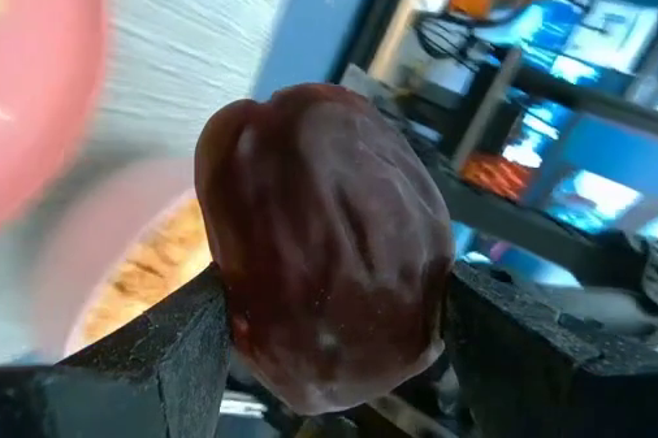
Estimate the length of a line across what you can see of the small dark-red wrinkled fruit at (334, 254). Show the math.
True size ≈ 7.0 cm
Endpoints: (293, 88), (371, 398)
Apparent size = √((371 - 293)² + (398 - 88)²) = 320 px
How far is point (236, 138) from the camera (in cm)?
8.8
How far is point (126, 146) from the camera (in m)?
0.28
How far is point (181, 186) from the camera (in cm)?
22.6
